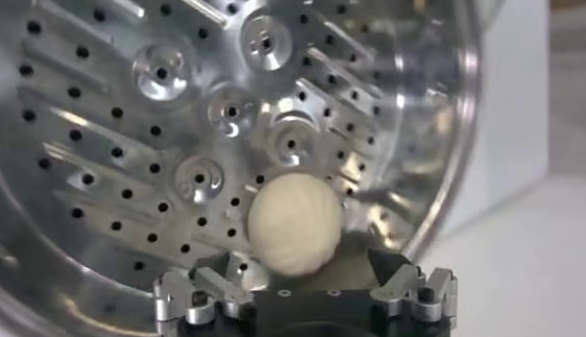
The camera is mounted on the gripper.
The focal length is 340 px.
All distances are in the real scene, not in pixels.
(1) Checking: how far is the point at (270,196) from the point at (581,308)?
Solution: 0.425 meters
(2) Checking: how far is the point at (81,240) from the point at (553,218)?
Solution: 0.644 meters
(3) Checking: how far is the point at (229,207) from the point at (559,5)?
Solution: 1.308 meters
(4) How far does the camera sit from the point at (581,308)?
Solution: 0.409 meters
